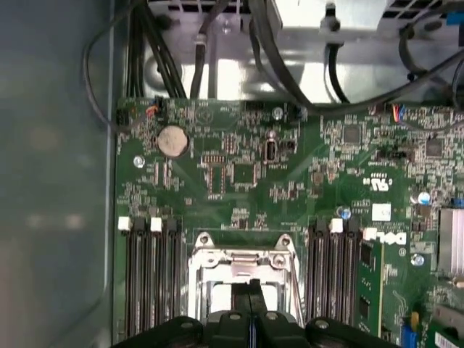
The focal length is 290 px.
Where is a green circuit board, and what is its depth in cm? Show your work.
Pixel: (247, 172)
Endpoints: (114, 212), (439, 227)
Size in the image = √((439 - 114)² + (227 - 212)²) = 325 px
Actual size ≈ 22.6 cm
Depth = focal length × actual size / size in the image = 290 × 22.6 / 325 = 20.2 cm
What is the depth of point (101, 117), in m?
0.166
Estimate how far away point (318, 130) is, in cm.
19.8
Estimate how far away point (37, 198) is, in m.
0.122
